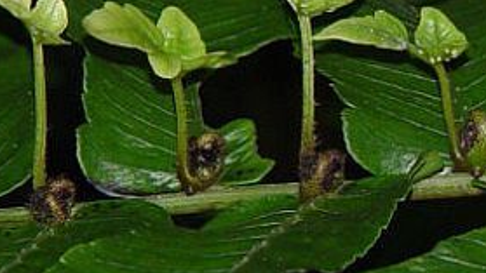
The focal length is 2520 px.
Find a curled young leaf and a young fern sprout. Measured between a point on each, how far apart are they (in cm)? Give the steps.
Curled young leaf: pixel (155, 39), depth ≈ 33.4 cm
Young fern sprout: pixel (305, 9), depth ≈ 33.2 cm
Gap in the image plane ≈ 2.0 cm
Depth gap = 33.4 − 33.2 = 0.2 cm
Total distance = √(gap in the image plane² + depth gap²) = √(2.0² + 0.2²) = 2.0 cm
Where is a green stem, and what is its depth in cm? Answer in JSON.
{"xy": [39, 117], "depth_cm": 33.8}
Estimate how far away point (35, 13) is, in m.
0.331
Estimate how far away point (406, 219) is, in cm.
44.8
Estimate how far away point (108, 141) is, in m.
0.354
